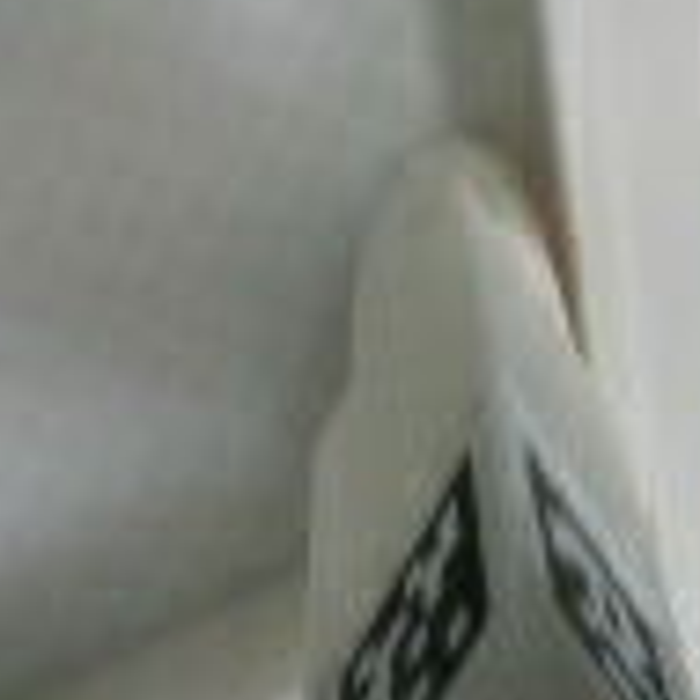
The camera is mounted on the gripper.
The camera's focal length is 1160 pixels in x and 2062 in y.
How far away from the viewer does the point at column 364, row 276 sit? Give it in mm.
186
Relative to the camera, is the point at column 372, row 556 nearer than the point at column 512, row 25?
Yep
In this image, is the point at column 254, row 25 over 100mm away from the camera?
Yep
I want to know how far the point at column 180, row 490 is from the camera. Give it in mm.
201
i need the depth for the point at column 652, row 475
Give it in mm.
172
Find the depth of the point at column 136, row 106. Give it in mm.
188
